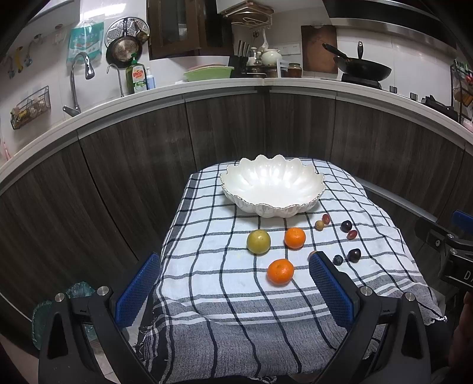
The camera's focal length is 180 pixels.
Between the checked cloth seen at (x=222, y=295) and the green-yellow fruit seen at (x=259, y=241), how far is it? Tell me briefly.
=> Estimated: 121 mm.
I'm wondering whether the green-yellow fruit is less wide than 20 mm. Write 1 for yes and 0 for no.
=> 0
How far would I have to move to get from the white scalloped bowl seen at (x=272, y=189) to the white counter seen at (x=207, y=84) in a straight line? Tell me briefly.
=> My estimate is 463 mm.
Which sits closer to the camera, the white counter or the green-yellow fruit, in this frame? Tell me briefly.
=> The green-yellow fruit is the nearer one.
